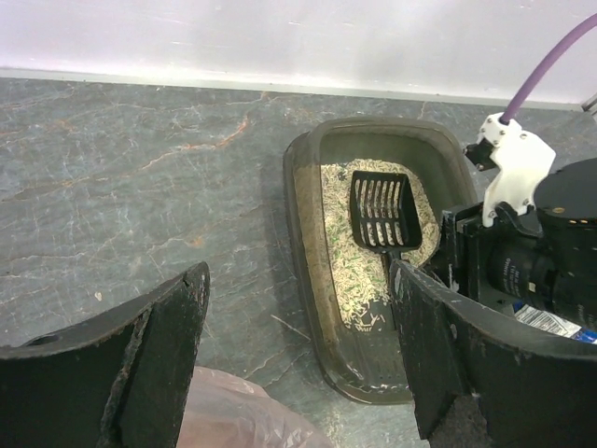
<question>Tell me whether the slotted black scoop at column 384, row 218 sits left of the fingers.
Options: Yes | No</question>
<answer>No</answer>
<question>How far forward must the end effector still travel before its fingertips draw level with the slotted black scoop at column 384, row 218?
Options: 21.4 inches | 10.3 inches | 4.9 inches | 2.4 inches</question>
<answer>10.3 inches</answer>
